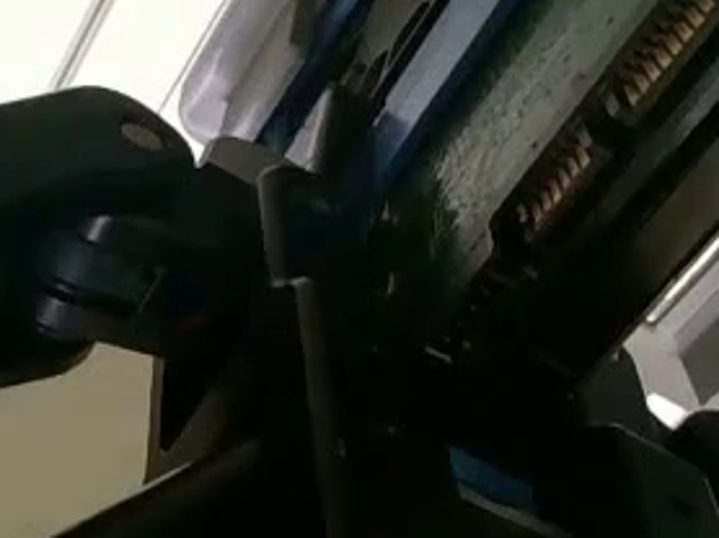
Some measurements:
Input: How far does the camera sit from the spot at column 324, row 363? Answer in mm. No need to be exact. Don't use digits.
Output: ninety-four millimetres
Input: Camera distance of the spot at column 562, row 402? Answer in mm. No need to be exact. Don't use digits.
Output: one hundred sixteen millimetres
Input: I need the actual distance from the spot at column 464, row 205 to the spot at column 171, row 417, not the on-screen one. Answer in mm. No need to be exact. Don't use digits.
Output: forty millimetres
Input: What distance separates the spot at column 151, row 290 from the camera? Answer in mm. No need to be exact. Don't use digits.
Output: one hundred nine millimetres
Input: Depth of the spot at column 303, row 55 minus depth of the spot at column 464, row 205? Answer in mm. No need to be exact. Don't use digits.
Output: one hundred one millimetres
